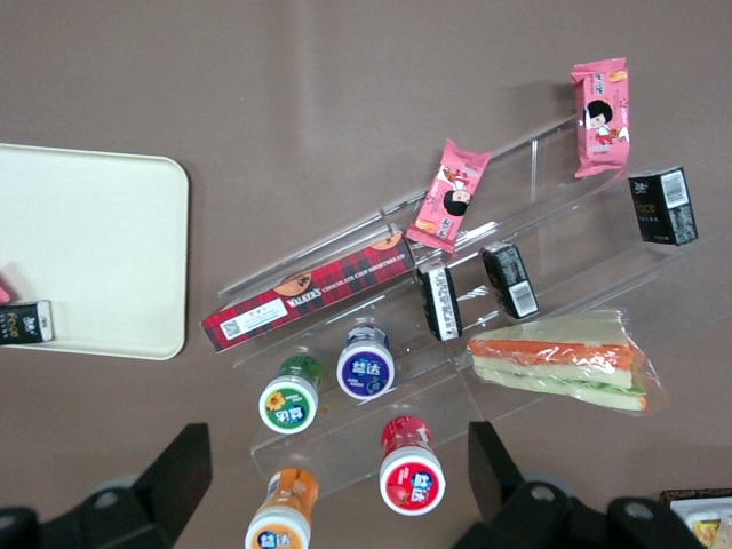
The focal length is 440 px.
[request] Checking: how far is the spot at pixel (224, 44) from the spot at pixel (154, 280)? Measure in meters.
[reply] 0.314 m
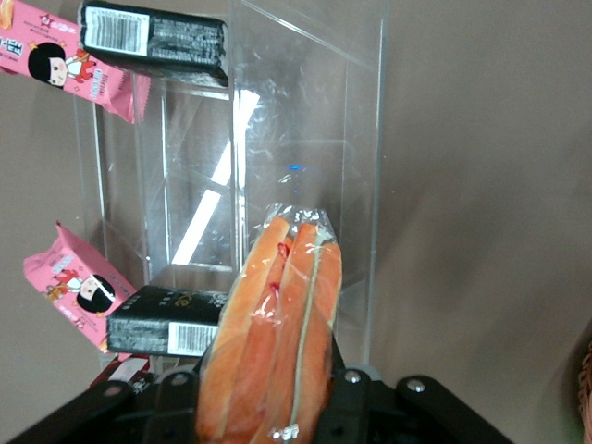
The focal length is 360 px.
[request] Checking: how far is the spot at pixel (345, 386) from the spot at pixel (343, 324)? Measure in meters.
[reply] 0.265 m
